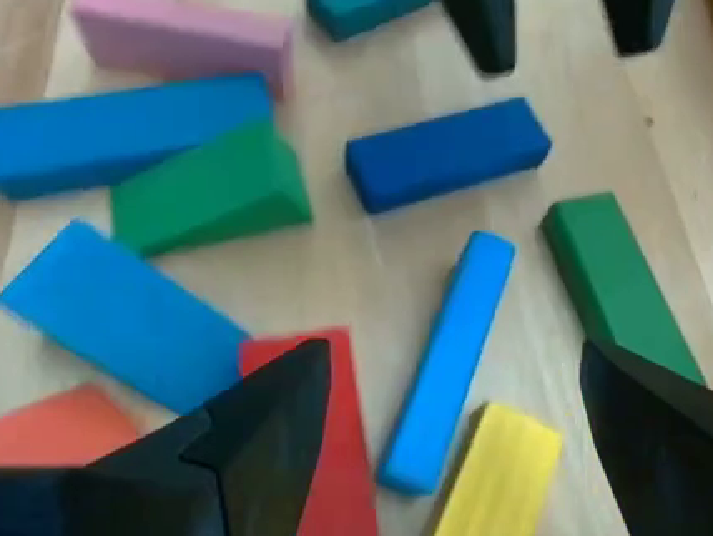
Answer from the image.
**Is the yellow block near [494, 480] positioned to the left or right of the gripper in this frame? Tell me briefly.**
Right, no doubt.

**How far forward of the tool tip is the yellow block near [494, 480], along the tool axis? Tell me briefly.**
About 1.7 cm.

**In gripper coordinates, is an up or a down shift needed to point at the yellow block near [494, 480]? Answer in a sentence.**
Move down.

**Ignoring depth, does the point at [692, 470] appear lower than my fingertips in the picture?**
Yes.

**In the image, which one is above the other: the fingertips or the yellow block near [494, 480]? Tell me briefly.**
The fingertips appear above the yellow block near [494, 480] in the image.

